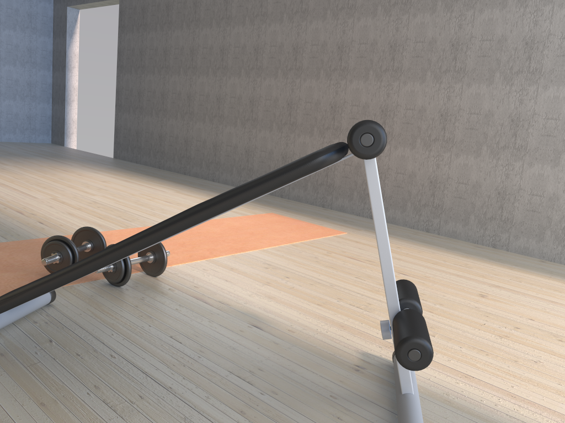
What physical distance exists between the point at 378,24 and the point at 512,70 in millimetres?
1136

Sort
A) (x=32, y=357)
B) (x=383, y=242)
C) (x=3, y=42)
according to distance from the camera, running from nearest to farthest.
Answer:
1. (x=383, y=242)
2. (x=32, y=357)
3. (x=3, y=42)

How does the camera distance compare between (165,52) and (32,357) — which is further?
(165,52)

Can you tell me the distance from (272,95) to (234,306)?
10.4 ft

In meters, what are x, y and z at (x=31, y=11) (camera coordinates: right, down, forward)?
(-3.73, -2.97, 7.26)

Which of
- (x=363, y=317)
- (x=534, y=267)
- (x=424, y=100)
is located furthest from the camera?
(x=424, y=100)

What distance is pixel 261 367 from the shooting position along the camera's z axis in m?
1.46

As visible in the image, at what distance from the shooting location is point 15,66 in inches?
285

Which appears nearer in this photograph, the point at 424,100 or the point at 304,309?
the point at 304,309

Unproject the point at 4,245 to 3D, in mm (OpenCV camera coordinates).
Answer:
(-1345, 164, 2369)

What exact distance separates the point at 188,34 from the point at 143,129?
54.0 inches

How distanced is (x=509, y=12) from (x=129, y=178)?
3.65 m

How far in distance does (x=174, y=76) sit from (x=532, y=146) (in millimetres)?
3944

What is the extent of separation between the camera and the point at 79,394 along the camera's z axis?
1.23 metres

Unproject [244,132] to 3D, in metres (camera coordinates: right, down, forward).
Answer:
(-0.38, -0.81, 4.98)

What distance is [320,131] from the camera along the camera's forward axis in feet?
14.3

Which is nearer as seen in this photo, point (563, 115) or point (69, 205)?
point (563, 115)

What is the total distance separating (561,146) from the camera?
3.12 m

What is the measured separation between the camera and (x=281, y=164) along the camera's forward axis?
4678 mm

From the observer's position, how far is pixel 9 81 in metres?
7.22

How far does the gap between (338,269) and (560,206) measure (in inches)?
64.9

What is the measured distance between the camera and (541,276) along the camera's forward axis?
9.27 ft

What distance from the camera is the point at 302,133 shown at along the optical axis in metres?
4.49
